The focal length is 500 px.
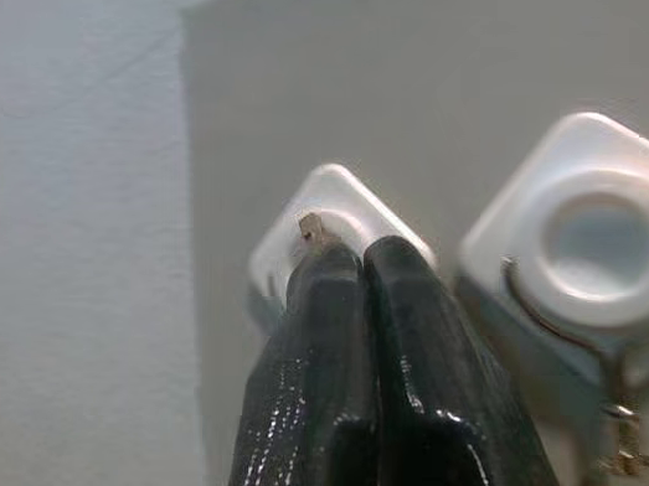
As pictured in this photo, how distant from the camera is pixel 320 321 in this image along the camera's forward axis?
2.65 inches

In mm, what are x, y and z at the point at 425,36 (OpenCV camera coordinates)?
(24, -49, 117)

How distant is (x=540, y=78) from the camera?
10.2cm

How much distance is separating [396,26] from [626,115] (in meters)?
0.06

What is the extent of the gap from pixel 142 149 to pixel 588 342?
0.506ft

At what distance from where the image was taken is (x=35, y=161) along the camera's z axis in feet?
0.72

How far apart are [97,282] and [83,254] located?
0.047ft

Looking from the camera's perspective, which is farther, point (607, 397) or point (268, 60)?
point (268, 60)

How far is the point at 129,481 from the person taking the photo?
0.18 meters

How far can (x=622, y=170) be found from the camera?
90mm

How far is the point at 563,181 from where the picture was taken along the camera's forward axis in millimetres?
94

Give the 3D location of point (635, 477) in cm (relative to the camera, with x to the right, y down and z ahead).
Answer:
(5.7, 4.3, 9.2)

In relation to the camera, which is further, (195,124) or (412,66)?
(195,124)

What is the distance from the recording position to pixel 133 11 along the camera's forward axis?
18.6 centimetres

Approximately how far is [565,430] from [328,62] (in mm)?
103

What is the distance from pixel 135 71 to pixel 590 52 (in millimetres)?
153

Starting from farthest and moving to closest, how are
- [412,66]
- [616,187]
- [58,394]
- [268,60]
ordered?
[58,394]
[268,60]
[412,66]
[616,187]

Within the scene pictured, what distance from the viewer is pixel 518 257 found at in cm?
9.8

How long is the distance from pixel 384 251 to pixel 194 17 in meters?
0.12

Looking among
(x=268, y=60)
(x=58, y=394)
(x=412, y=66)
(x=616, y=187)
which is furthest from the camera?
(x=58, y=394)

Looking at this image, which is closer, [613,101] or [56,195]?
[613,101]

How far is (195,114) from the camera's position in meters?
0.17

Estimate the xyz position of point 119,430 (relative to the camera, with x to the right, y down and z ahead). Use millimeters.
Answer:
(-75, 69, 185)
